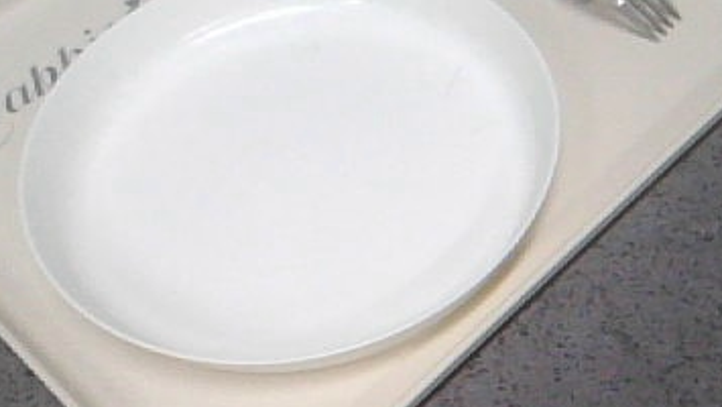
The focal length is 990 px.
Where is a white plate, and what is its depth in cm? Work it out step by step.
Pixel: (299, 153)
Edges: (23, 161), (554, 161)
Apparent size = 554 − 23 = 531 px
Actual size ≈ 18.2 cm
Depth = focal length × actual size / apparent size = 990 × 18.2 / 531 = 33.9 cm
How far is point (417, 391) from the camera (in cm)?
29.9
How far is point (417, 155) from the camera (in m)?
0.353
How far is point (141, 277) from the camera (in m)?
0.334
